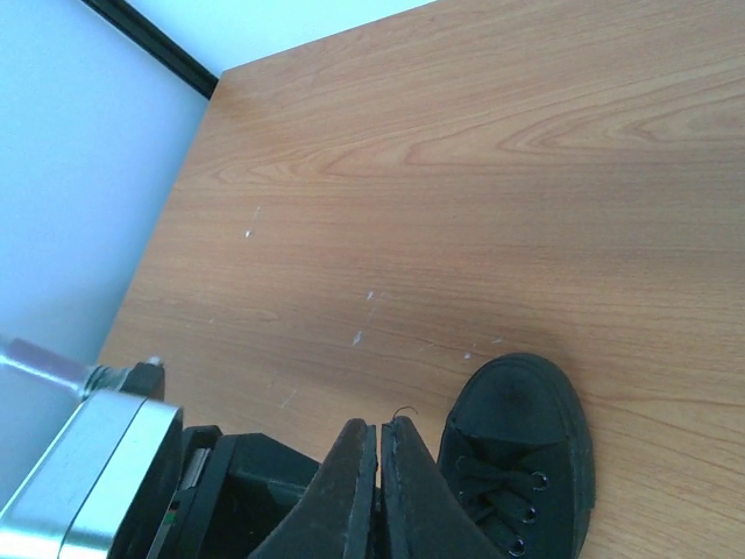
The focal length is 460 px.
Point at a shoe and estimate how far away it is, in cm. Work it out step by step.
Location: (516, 465)
Opposite edges: (439, 456), (593, 456)
Size in pixels = 593 - 439 = 154 px
Actual size ~ 8.7 cm
Distance from the camera = focal length * actual size / size in pixels = 460 * 8.7 / 154 = 26.0 cm
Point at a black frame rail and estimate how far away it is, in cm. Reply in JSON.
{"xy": [187, 72], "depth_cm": 72.3}
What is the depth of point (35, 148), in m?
0.589
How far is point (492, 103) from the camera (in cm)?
39.9
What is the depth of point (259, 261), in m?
0.499
